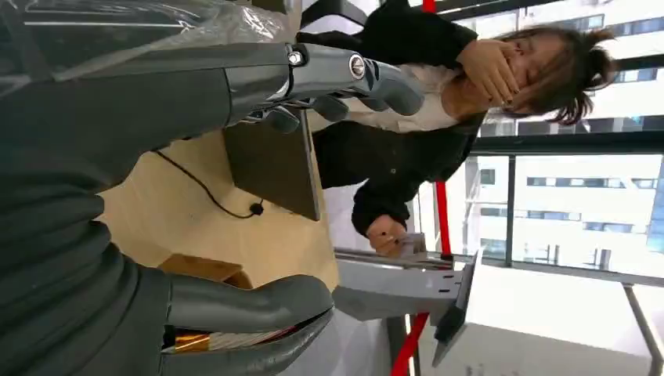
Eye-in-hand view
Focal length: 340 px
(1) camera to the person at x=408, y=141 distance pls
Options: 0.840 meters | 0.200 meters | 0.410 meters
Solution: 0.840 meters
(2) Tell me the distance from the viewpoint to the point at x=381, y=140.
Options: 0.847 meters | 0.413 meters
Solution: 0.847 meters
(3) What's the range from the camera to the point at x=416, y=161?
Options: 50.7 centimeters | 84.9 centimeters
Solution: 84.9 centimeters
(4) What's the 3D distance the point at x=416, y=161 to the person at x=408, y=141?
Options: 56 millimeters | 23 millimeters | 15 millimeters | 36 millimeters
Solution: 56 millimeters
